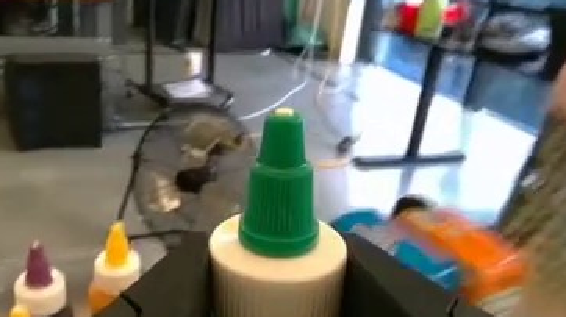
Which of the two, point column 114, row 284 or the green-capped bottle @ column 277, row 274, is further from the camera? Tell me briefly.
Point column 114, row 284.
What's the as-the-crow-flies distance from point column 555, row 92 to point column 462, row 67? Round it. Tell me briefly.
Looks like 3.97 metres.
Along the viewing direction, how far away is point column 554, row 314? Round it. Tell me briefly.
Roughly 0.45 metres.
So how far is point column 221, row 52 from the green-capped bottle @ column 277, row 274? Round it. Tell me briefly.
Straight line: 4.91 metres.
So how far away from us is point column 555, row 92 in this picture? Round it. Tell me briefly.
0.44 metres from the camera.
What's the depth to point column 462, row 67? Round it. Tell me briefly.
Looks like 4.18 metres.
Quick one: depth of point column 221, row 52? Round it. Tell me briefly.
Looks like 4.85 metres.
Say the depth of point column 50, row 110. Round it. Tell me briefly.
I'd say 2.49 metres.
